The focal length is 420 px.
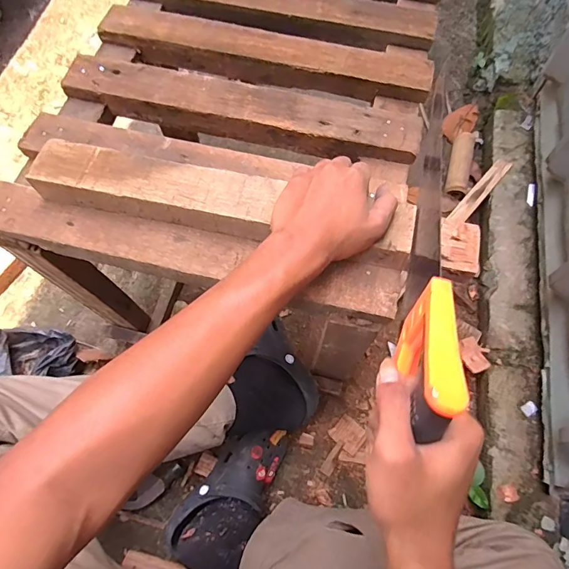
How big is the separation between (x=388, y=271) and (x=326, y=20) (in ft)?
1.305

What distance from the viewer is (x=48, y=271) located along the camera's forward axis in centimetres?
52.4

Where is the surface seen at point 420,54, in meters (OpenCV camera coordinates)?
(0.190, -0.322, 0.583)

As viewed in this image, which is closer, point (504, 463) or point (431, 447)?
point (431, 447)

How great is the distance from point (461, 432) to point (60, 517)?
9.34 inches

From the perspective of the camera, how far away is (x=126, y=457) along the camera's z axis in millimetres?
254

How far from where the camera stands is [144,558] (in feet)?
2.078

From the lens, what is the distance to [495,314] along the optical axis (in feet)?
2.648

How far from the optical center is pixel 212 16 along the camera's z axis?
0.617 metres

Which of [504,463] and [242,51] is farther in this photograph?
[504,463]

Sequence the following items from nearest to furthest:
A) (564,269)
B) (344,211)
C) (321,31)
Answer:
(344,211)
(321,31)
(564,269)

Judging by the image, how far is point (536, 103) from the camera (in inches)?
37.69

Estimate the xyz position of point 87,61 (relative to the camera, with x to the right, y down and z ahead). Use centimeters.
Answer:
(-26.1, -29.4, 55.1)

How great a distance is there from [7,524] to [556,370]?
768 millimetres

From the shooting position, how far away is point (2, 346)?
2.539 feet

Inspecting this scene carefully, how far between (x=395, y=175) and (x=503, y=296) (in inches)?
17.98

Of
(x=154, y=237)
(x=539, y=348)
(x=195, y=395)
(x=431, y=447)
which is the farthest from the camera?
(x=539, y=348)

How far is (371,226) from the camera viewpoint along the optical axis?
0.377m

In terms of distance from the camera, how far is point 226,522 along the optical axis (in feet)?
2.026

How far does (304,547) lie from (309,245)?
17.52 inches

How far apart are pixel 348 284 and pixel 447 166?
728 millimetres

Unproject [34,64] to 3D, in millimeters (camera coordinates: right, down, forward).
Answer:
(-697, -613, 1161)

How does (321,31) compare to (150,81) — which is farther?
(321,31)
